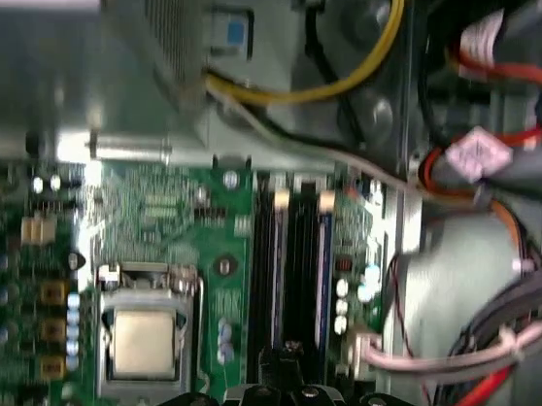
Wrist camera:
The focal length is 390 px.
Question: Distance, the spot at [54, 140] to the spot at [325, 89], in millimetres?
Answer: 130

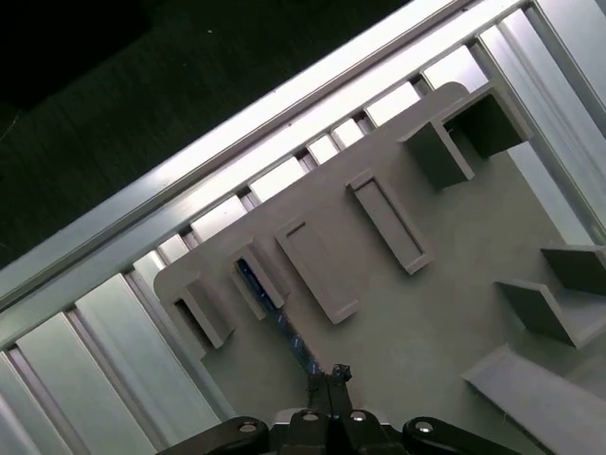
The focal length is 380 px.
Question: Distance, the spot at [411, 206] to the spot at [316, 376], in millimetres?
Answer: 105

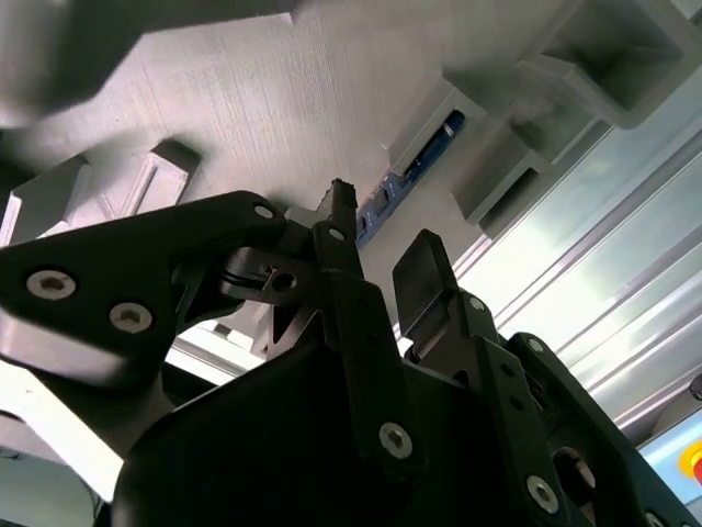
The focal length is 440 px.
Question: Distance, the spot at [176, 198] to the spot at [316, 123], in millimetres?
Answer: 66

